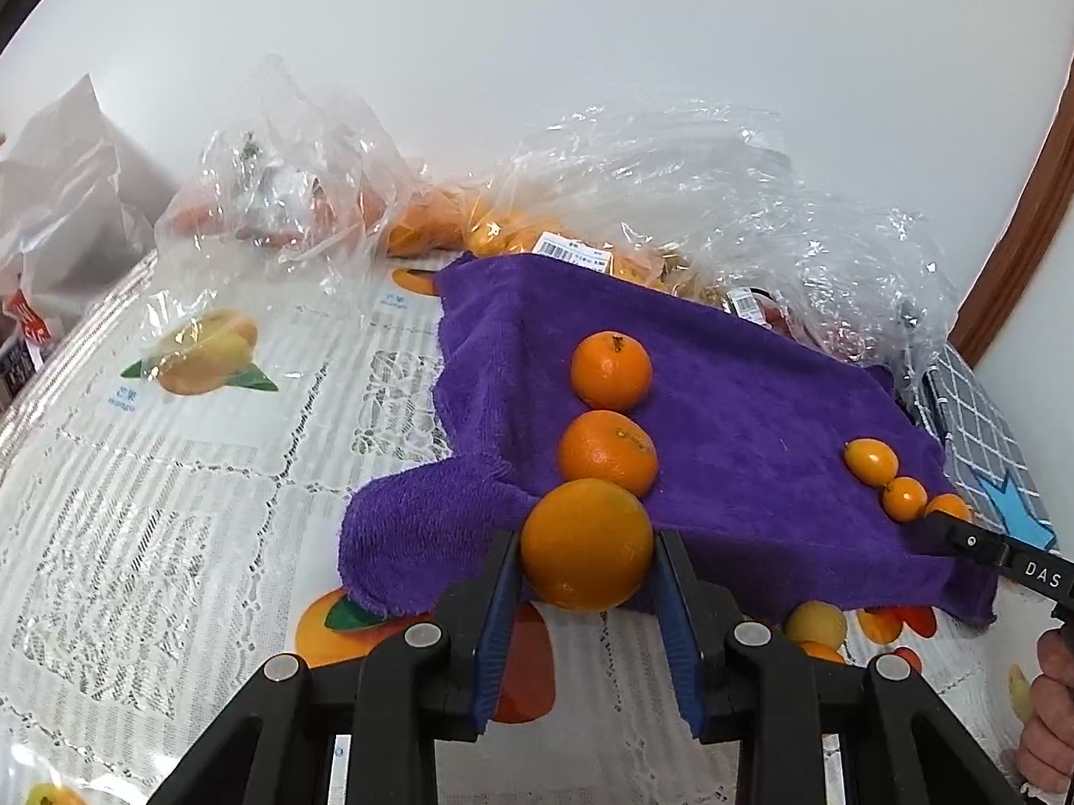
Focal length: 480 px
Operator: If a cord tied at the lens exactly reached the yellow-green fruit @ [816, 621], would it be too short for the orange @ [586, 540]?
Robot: no
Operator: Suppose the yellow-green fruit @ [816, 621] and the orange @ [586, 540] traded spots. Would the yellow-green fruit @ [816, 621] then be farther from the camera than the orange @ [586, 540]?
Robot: no
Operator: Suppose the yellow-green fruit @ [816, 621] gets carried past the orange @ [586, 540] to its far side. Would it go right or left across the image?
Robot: left
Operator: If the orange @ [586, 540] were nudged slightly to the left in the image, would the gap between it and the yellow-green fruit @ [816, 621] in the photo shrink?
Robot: no
